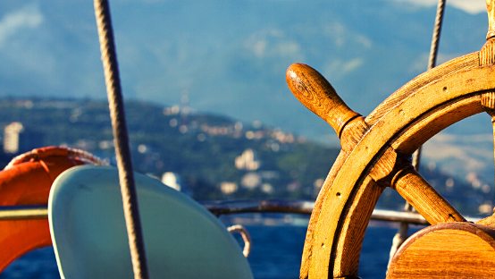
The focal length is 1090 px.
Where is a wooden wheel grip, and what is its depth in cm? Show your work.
Pixel: (319, 96)
Edges: (289, 66), (347, 123)
Apparent size = √((347 − 289)² + (123 − 66)²) = 81 px
Physical size ≈ 11.4 cm
Distance = focal length × physical size / apparent size = 1090 × 11.4 / 81 = 153.4 cm
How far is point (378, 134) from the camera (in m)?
1.434
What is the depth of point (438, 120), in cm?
138.7
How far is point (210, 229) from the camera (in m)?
1.897
